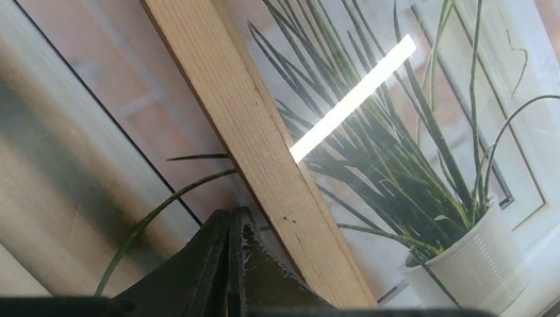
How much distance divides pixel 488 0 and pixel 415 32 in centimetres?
2.9

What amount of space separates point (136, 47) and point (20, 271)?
78 mm

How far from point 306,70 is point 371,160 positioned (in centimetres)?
4.0

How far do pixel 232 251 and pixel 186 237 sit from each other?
0.052m

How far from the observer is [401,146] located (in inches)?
6.48

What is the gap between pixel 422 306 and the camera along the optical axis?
186 mm

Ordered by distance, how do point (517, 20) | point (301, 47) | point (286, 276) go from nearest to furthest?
1. point (286, 276)
2. point (301, 47)
3. point (517, 20)

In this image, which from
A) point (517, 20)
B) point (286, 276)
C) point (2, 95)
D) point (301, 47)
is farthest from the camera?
point (517, 20)

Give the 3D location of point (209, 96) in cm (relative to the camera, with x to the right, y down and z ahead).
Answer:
(-1.9, -1.6, 11.8)

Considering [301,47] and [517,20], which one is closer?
[301,47]

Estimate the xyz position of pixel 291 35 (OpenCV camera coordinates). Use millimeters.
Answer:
(3, -38, 142)

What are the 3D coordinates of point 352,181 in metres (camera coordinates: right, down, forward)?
(0.025, 0.008, 0.163)

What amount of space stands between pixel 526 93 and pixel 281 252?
111 millimetres

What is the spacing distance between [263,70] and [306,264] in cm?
6.1

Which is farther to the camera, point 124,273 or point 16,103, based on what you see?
point 124,273

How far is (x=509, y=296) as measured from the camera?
200 mm

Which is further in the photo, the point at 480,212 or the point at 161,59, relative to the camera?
the point at 480,212

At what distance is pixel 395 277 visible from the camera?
179mm

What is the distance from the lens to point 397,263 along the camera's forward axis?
0.584 ft

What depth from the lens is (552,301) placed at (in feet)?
0.682

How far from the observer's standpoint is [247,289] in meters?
0.082

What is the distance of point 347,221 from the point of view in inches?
6.56

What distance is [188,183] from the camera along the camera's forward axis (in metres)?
0.147
